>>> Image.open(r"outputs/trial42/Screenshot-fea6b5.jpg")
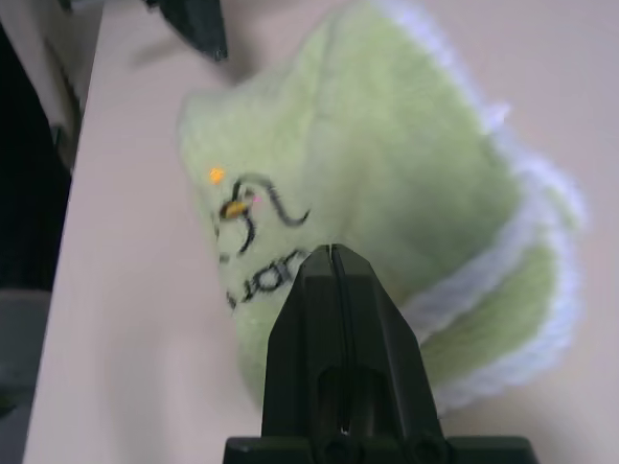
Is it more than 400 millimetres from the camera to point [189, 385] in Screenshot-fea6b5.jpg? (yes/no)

No.

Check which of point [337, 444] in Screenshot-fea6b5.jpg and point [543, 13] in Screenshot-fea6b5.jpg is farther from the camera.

Point [543, 13] in Screenshot-fea6b5.jpg.

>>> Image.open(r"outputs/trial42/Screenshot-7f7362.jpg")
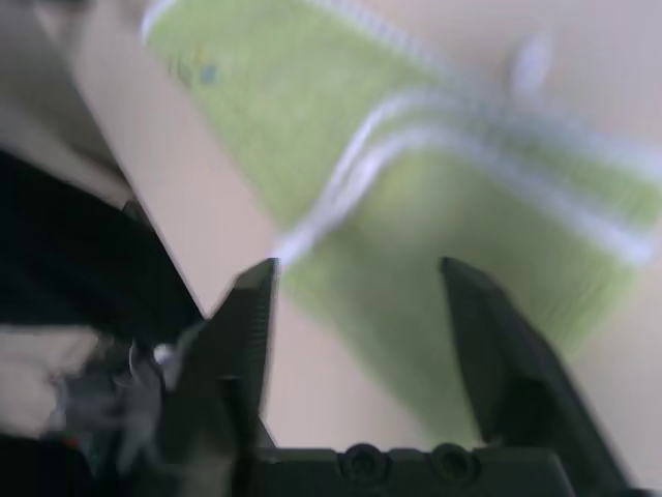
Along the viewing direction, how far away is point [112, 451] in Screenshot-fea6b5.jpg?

Approx. 142 millimetres.

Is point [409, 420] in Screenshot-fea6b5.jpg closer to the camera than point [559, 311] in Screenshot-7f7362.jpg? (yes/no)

Yes.

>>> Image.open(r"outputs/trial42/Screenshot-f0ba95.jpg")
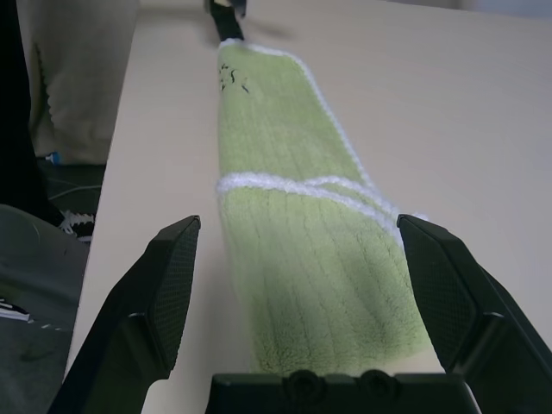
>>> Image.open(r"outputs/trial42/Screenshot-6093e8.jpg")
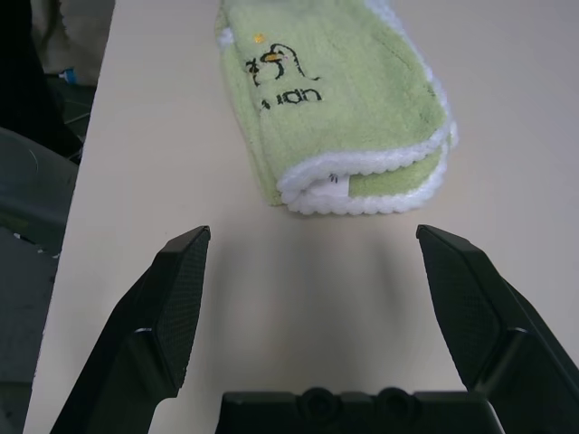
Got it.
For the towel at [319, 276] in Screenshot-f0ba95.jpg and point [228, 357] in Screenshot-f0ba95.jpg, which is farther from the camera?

The towel at [319, 276] in Screenshot-f0ba95.jpg.

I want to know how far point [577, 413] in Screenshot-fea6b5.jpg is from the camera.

Approx. 131 millimetres.

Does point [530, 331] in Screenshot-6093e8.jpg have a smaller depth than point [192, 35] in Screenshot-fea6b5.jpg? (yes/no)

Yes.

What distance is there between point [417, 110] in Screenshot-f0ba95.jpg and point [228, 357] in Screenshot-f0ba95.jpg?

Approx. 308 millimetres.

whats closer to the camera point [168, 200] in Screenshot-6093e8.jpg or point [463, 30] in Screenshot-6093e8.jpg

Point [168, 200] in Screenshot-6093e8.jpg.

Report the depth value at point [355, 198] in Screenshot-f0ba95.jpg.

Approx. 251 millimetres.

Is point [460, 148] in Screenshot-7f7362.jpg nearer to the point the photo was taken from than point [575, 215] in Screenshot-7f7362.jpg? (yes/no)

No.

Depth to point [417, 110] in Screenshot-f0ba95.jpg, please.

Approx. 353 millimetres.

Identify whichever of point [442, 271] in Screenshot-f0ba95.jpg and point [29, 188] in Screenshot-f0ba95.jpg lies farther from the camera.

Point [29, 188] in Screenshot-f0ba95.jpg.

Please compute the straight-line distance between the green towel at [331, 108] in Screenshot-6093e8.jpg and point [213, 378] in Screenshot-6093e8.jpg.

Approx. 145 millimetres.

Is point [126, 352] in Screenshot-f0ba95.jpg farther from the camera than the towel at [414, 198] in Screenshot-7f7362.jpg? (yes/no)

No.

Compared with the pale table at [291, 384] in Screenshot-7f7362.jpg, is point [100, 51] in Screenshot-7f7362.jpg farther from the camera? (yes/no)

Yes.

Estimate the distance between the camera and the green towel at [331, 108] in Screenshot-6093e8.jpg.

Approx. 191 millimetres.

